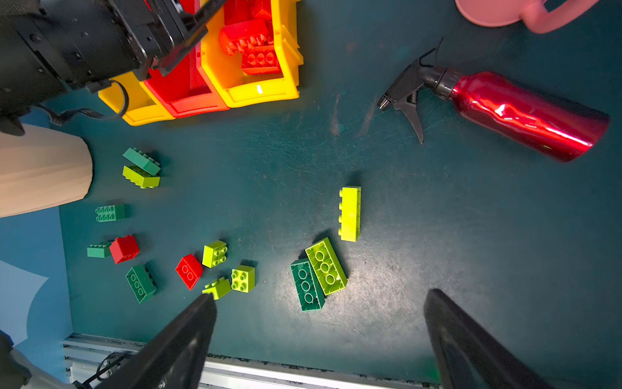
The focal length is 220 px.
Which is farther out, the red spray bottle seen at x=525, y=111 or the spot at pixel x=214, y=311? The red spray bottle seen at x=525, y=111
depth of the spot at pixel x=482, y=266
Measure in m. 0.254 m
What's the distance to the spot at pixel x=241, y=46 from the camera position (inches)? 12.2 in
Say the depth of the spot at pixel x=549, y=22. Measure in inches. 8.0 in
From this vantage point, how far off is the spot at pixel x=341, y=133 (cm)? 31.1 cm
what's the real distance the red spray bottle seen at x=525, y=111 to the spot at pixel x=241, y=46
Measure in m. 0.341 m
